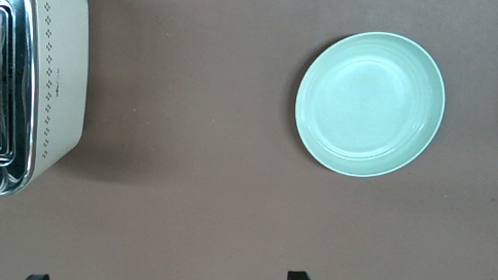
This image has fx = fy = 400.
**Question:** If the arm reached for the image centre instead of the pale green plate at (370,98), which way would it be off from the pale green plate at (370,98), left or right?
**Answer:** Left.

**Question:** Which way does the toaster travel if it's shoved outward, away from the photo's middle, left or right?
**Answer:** Left.

